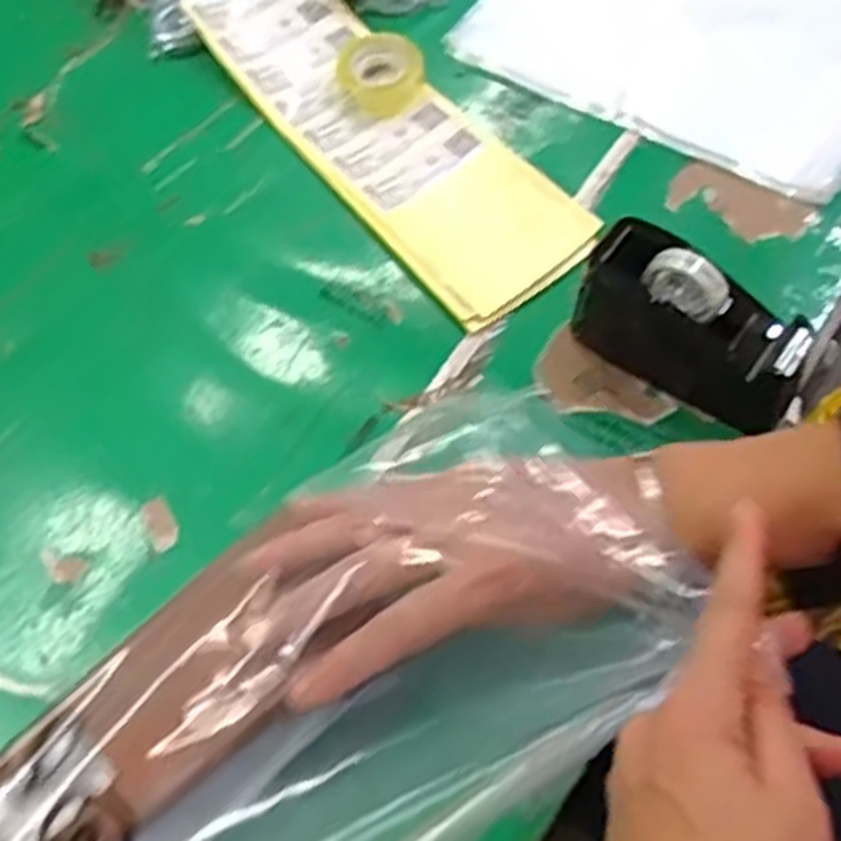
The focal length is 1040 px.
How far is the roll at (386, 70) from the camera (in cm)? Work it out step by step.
Edges: (336, 75), (426, 75)
Physical span: about 5.5 cm
Apparent span = 426 - 336 = 90 px
Distance from the camera = focal length * physical span / apparent span = 1040 * 5.5 / 90 = 63.6 cm
